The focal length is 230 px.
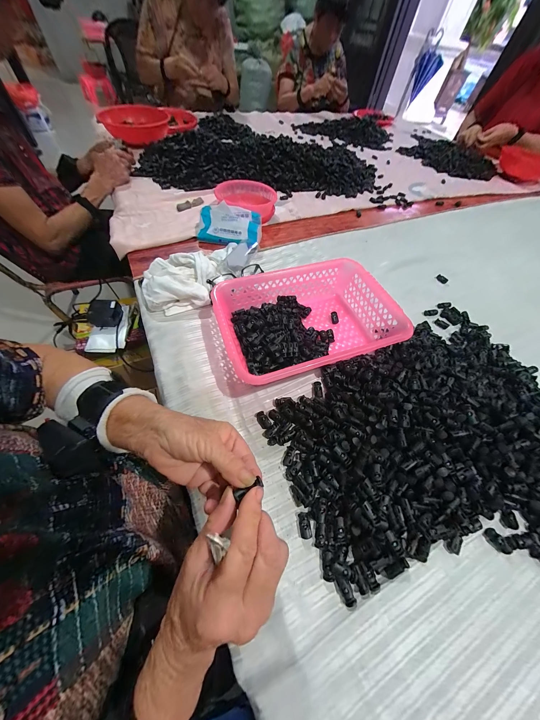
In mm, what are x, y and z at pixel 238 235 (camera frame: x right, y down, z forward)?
(-79, -316, 581)

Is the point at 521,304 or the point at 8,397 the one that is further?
the point at 521,304

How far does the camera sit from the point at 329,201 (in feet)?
2.633

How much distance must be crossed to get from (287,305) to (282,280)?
1.92 inches

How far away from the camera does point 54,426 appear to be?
9.30 inches

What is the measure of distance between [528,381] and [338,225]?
593 millimetres

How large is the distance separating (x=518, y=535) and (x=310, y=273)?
486mm

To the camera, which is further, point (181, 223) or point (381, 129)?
point (381, 129)

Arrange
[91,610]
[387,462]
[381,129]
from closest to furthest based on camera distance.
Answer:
[91,610] < [387,462] < [381,129]

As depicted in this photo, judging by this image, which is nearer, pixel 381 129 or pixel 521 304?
pixel 521 304

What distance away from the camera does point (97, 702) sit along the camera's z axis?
165 mm

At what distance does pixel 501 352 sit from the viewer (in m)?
0.418

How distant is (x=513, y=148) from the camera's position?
1.103 metres

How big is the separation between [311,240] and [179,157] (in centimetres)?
62.3

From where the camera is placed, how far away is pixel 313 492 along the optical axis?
30.2 centimetres

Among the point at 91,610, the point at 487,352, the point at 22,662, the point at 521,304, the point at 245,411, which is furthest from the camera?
the point at 521,304

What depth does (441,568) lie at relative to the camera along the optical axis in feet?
0.873

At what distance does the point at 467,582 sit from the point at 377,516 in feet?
0.396

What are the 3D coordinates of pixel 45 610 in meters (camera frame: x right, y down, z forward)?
(-0.155, 0.173, 0.158)

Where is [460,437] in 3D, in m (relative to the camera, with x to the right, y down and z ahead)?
(0.255, 0.103, 0.306)

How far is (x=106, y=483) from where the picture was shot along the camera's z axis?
238 millimetres

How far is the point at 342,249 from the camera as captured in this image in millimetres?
630

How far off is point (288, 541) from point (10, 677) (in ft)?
0.753
